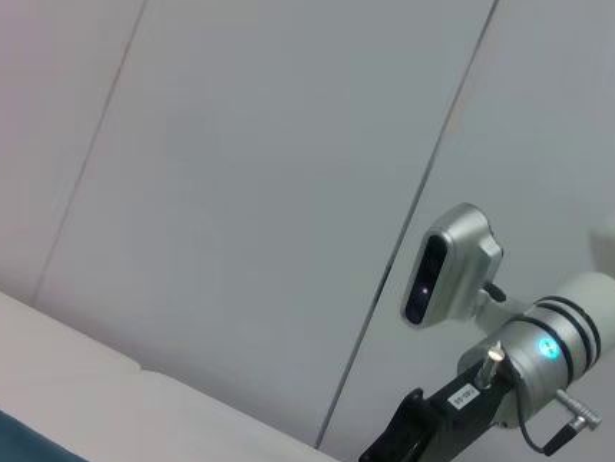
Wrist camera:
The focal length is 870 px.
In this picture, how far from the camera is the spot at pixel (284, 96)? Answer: 96.4 cm or so.
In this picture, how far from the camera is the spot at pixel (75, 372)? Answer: 85.3 cm or so.
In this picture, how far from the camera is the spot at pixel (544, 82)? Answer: 87.4 cm or so.
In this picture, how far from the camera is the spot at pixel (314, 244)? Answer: 94.6 cm or so.
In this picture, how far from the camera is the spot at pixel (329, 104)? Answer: 94.7 cm or so.
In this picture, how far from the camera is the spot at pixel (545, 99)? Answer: 87.3 cm or so.
